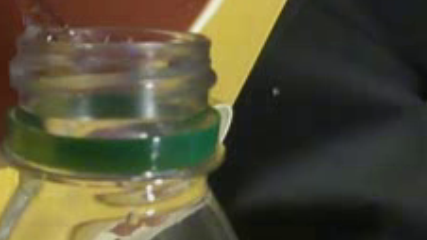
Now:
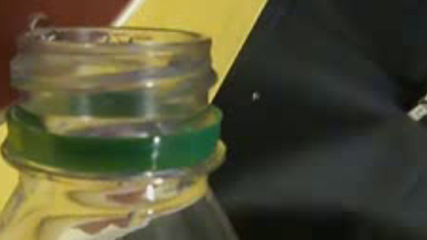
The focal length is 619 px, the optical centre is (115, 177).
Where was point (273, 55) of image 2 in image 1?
[293, 51]
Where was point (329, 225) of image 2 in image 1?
[356, 219]
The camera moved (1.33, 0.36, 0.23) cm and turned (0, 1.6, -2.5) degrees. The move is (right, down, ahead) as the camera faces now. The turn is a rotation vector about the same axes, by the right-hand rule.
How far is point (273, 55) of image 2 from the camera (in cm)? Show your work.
In image 1: (293, 51)
Lens distortion: too large to triangulate
Depth ≈ 99.0 cm
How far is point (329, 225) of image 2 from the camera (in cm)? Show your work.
In image 1: (356, 219)
Lens distortion: too large to triangulate
Depth ≈ 86.1 cm
